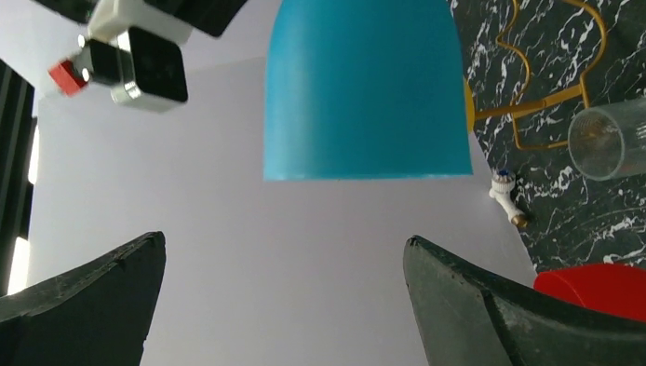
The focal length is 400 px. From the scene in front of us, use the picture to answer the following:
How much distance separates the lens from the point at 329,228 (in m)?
0.79

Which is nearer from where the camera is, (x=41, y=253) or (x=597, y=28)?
(x=597, y=28)

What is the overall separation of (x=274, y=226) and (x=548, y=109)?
19.68 inches

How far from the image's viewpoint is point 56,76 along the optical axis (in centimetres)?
21.9

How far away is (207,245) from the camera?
0.77m

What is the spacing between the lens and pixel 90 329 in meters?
0.09

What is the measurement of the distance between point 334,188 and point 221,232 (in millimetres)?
245

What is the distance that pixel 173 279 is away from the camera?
744 mm

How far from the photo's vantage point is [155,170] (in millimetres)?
848

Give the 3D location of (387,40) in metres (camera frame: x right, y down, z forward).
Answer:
(0.022, -0.050, 0.145)

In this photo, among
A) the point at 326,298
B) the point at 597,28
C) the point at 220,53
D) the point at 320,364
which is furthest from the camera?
the point at 220,53

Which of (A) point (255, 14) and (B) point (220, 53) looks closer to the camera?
(A) point (255, 14)

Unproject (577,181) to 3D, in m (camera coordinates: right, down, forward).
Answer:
(0.354, -0.002, 0.588)

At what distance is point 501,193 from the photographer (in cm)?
76.0

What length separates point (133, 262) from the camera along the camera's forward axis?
11.6 cm

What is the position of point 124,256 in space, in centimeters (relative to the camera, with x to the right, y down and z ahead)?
(-5.7, 2.1, 11.1)

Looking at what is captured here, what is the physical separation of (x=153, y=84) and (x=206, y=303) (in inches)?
22.88

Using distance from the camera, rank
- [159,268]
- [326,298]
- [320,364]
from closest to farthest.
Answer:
1. [159,268]
2. [320,364]
3. [326,298]

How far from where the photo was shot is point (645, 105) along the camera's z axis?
37.1cm

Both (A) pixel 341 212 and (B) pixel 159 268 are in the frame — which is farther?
(A) pixel 341 212

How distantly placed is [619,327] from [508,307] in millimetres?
18

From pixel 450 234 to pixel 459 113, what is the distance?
0.66 metres

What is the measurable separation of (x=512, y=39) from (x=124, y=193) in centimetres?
78.5
